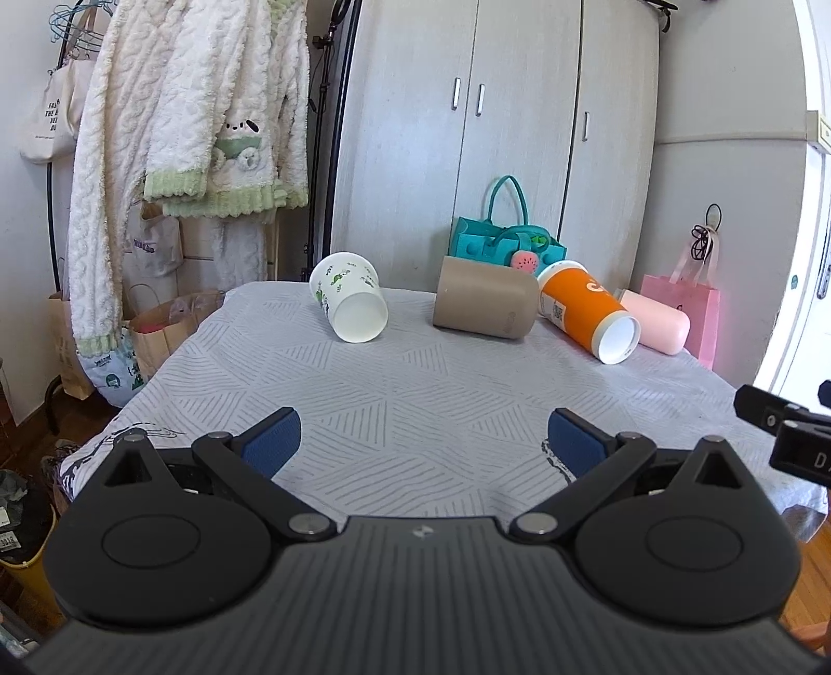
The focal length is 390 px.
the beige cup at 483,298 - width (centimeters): 7.2
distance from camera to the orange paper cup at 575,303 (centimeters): 40.4
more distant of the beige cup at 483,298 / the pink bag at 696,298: pink bag
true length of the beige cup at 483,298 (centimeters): 10.1
